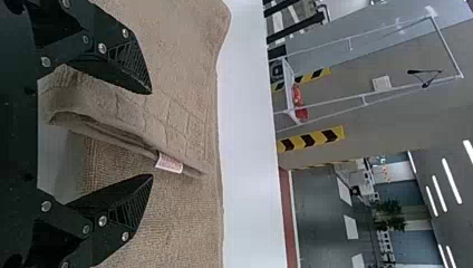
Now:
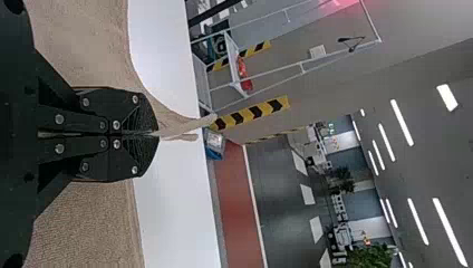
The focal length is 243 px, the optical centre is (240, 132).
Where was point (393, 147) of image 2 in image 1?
[459, 188]
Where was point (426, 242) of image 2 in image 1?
out of view
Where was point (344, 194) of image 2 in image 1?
[392, 232]
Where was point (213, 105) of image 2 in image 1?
hidden
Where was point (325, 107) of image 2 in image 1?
[385, 142]
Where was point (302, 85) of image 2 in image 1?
[362, 117]
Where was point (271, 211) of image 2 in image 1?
[311, 242]
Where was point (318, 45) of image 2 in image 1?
[383, 75]
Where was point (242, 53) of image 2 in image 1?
[298, 78]
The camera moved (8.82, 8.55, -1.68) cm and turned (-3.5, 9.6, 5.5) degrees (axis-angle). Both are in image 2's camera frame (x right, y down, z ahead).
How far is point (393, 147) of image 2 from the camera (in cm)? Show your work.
Match in image 1: (459, 188)
Lens distortion: small
With the camera's turn undone = (459, 188) rotated by (3.5, -9.6, -5.5) degrees = (396, 150)
Shift in x = 396 − 393 = 3 px, too small to triangulate
Depth by eye ≈ 707.6 cm
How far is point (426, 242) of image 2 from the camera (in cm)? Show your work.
Match in image 1: out of view, so can't triangulate
Depth by eye ≈ 650.7 cm
